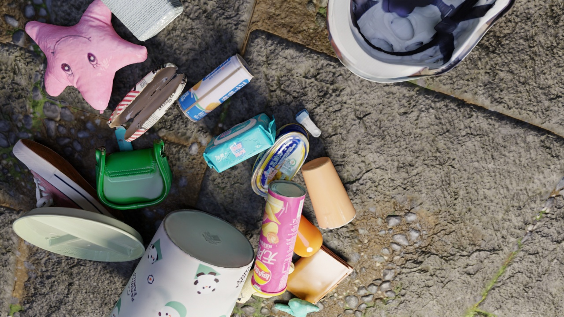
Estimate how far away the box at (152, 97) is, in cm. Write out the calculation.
Edges: (172, 63), (111, 127)
Real size across the view ≈ 15.7 cm
Size in pixels = √((172 - 111)² + (127 - 63)²) = 88 px
Focal length ≈ 400 px
Depth = focal length × real size / size in pixels = 400 × 15.7 / 88 = 71.4 cm
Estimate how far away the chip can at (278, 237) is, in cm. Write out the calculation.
Edges: (288, 180), (266, 295)
Real size across the view ≈ 21.8 cm
Size in pixels = √((288 - 266)² + (295 - 180)²) = 117 px
Depth = focal length × real size / size in pixels = 400 × 21.8 / 117 = 74.5 cm
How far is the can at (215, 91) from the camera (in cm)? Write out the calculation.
Edges: (183, 113), (247, 63)
Real size across the view ≈ 14.2 cm
Size in pixels = √((247 - 183)² + (113 - 63)²) = 81 px
Depth = focal length × real size / size in pixels = 400 × 14.2 / 81 = 70.1 cm
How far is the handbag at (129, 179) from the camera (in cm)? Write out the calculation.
Edges: (96, 175), (172, 175)
Real size across the view ≈ 14.1 cm
Size in pixels = 172 - 96 = 76 px
Depth = focal length × real size / size in pixels = 400 × 14.1 / 76 = 74.2 cm
